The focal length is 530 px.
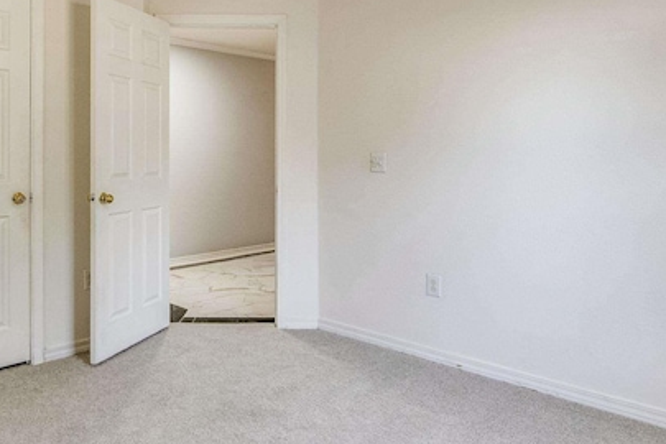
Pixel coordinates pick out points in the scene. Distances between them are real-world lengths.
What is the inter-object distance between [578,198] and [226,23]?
2.30 metres

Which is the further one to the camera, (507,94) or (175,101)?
(175,101)

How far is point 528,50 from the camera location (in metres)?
2.65

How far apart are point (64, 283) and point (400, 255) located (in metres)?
1.94

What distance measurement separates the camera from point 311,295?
11.8 ft

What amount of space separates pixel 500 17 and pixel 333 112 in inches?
45.0

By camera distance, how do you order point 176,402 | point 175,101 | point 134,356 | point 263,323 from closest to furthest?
point 176,402 < point 134,356 < point 263,323 < point 175,101

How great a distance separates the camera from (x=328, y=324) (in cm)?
358

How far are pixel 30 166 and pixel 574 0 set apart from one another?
2.84 meters

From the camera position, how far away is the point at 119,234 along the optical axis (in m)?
2.92

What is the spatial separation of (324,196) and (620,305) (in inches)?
67.5

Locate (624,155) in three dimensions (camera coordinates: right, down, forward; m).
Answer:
(1.26, -0.30, 2.46)

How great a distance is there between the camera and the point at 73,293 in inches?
117

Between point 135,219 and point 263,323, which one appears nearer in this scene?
point 135,219

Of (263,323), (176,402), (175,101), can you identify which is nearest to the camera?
(176,402)

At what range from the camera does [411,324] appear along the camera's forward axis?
3.21 m

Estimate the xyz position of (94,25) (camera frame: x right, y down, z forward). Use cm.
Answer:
(-126, -104, 262)

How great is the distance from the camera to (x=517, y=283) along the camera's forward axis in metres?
2.82

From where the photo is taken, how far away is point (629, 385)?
2.55 metres

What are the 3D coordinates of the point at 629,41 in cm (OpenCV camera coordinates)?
(127, -79, 240)

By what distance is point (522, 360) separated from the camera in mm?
2843

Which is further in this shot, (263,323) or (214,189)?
(214,189)

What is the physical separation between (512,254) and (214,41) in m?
4.17
